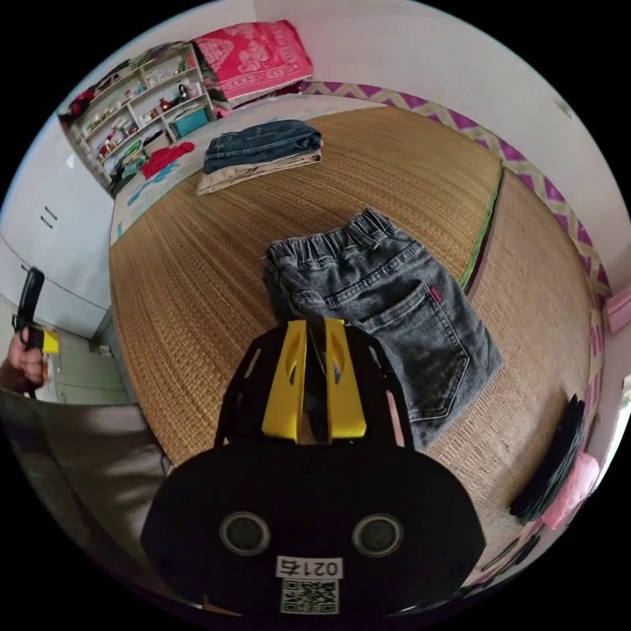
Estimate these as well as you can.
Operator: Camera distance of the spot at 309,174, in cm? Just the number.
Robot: 48.7
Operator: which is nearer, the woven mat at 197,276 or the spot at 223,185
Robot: woven mat at 197,276
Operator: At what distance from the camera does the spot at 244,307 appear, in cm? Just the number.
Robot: 35.5
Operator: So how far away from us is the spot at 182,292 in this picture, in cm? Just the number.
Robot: 38.5
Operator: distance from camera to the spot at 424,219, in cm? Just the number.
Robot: 42.1
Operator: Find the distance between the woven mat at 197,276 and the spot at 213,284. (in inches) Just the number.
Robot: 2.6
